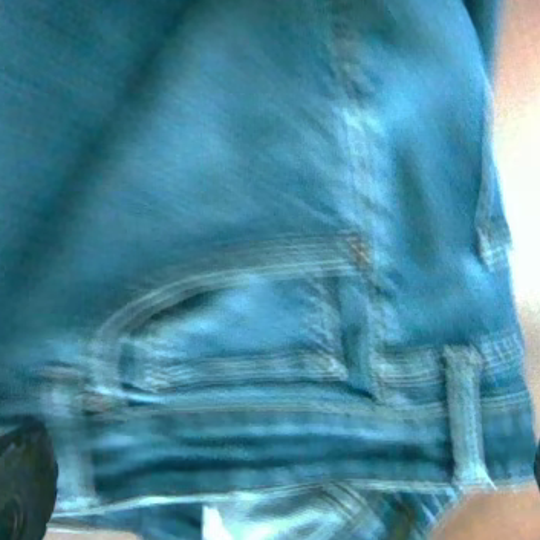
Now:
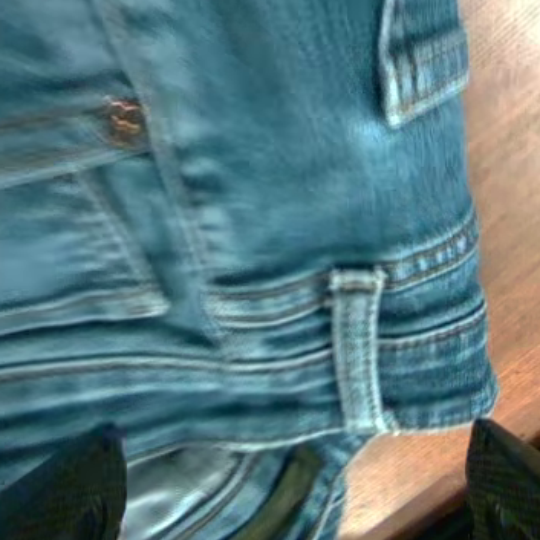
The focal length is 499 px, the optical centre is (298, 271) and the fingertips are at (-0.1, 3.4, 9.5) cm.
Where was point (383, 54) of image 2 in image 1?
[478, 228]
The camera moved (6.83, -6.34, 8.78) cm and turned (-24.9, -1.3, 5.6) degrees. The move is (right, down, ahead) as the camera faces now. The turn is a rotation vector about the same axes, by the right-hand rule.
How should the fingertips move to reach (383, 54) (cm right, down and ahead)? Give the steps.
In image 1: (478, 228)
Lens distortion: small
With the camera's turn undone = (478, 228) rotated by (24.9, 1.3, -5.6) degrees = (503, -39)
Parallax in x = 503 - 383 = 120 px
Pixels from centre = 503 - 298 = 205 px
Depth = (focal length · move right - pixels from centre · move ahead) / parallax = (499 · 6.83 - 205 · 8.78) / 120 = (3408.17 - 1799.9) / 120 = 1608.27 / 120 = 13.4 cm
Right of the camera = (x - centre x) · depth / focal length = (383 - 298) · 13.4 / 499 = 2.3 cm
Down from the camera = (y - centre y) · depth / focal length = (54 - 271) · 13.4 / 499 = -5.8 cm
Offset = (right, down, depth) - fingertips = (2.3, -5.8, 13.4) - (-0.1, 3.4, 9.5) = (2.4, -9.2, 3.9) cm
Between the fingers? no
